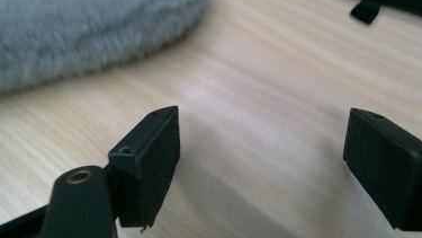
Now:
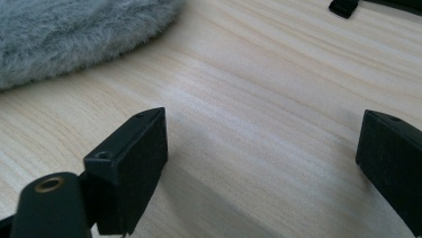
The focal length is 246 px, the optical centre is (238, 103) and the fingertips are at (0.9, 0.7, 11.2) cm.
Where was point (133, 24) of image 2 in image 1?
[162, 25]
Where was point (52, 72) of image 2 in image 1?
[80, 70]
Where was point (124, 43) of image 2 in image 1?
[151, 43]
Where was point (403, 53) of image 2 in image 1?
out of view
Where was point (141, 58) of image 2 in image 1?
[165, 57]
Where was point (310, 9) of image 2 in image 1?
[332, 14]
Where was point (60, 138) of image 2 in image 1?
[88, 135]
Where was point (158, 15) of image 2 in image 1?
[185, 16]
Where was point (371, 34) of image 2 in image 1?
[392, 42]
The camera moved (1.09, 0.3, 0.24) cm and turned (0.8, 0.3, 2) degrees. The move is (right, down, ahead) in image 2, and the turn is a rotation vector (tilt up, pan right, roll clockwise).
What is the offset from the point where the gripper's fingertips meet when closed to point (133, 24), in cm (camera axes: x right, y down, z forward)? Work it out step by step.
Match in image 1: (162, 25)
Lens distortion: small
With the camera's turn undone = (162, 25) rotated by (-0.8, -0.3, -2) degrees = (158, 31)
Shift in x = 158 - 133 = 25 px
Pixels from centre = 158 - 238 = -80 px
Depth = (focal length * move right - pixels from centre * move ahead) / shift = (246 * 1.09 - (-80) * 0.24) / 25 = (268.14 - (-19.2)) / 25 = 287.34 / 25 = 11.5 cm
Right of the camera = (x - centre x) * depth / focal length = (133 - 238) * 11.5 / 246 = -4.9 cm
Down from the camera = (y - centre y) * depth / focal length = (24 - 103) * 11.5 / 246 = -3.7 cm
From the fingertips = (right, down, depth) - fingertips = (-4.9, -3.7, 11.5) - (0.9, 0.7, 11.2) = (-5.8, -4.4, 0.3) cm
Would the fingertips close on that exact spot? no
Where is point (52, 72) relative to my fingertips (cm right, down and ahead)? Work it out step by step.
Match in image 1: (80, 70)
Lens distortion: small
With the camera's turn undone = (80, 70) rotated by (-0.8, -0.3, -2) degrees = (77, 79)
Shift in x = 77 - 52 = 25 px
Pixels from centre = 77 - 238 = -161 px
Depth = (focal length * move right - pixels from centre * move ahead) / shift = (246 * 1.09 - (-161) * 0.24) / 25 = (268.14 - (-38.64)) / 25 = 306.78 / 25 = 12.3 cm
Right of the camera = (x - centre x) * depth / focal length = (52 - 238) * 12.3 / 246 = -9.3 cm
Down from the camera = (y - centre y) * depth / focal length = (72 - 103) * 12.3 / 246 = -1.6 cm
From the fingertips = (right, down, depth) - fingertips = (-9.3, -1.6, 12.3) - (0.9, 0.7, 11.2) = (-10.2, -2.3, 1.1) cm
Would the fingertips close on that exact spot? no
